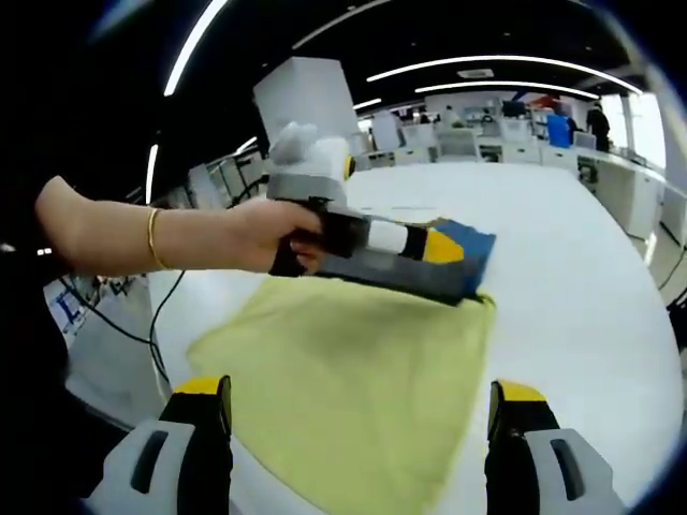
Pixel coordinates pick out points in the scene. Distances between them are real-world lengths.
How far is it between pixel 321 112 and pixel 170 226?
331.0 cm

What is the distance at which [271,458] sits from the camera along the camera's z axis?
13.1 centimetres

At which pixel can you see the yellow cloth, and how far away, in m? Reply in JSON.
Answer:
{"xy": [344, 376], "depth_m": 0.189}

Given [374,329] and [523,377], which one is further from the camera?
[374,329]

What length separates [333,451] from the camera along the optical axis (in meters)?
0.132

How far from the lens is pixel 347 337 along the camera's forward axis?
0.749 feet

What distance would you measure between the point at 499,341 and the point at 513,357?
2.2 centimetres

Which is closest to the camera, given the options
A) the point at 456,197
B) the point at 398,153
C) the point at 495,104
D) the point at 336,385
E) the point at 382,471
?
the point at 382,471

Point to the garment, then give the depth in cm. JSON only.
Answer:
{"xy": [472, 241], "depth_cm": 30.2}

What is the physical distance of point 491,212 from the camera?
381mm

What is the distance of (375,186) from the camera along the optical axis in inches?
30.61

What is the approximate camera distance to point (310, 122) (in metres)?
2.546

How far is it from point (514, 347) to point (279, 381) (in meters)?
0.222

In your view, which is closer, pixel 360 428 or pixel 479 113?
pixel 360 428

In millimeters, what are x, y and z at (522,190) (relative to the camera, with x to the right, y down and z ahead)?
(430, -223, 446)

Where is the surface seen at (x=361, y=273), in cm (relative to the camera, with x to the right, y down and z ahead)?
(0.6, -0.4, 31.3)

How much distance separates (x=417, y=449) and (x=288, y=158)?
0.240 metres

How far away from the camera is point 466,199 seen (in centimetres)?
46.6

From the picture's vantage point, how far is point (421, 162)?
6.981 ft
